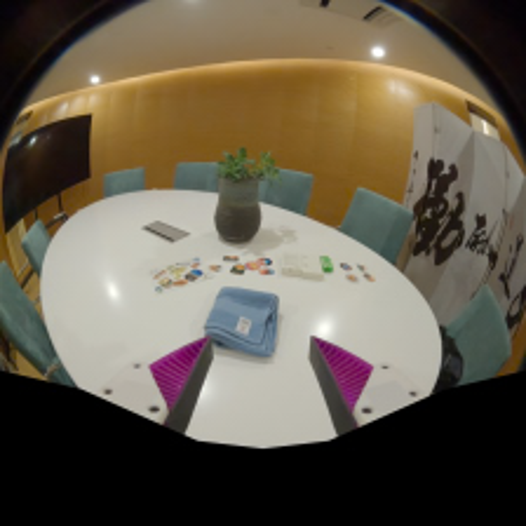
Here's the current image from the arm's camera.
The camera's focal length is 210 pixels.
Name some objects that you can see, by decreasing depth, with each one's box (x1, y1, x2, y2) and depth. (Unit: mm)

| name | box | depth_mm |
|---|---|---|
| teal chair | [174, 162, 218, 193] | 1813 |
| teal chair | [103, 167, 146, 197] | 1653 |
| teal chair | [258, 169, 312, 216] | 1636 |
| teal chair | [338, 188, 413, 265] | 1214 |
| dark gray vase | [214, 178, 261, 242] | 795 |
| green potted plant | [214, 148, 279, 242] | 795 |
| folded blue towel | [204, 286, 279, 357] | 484 |

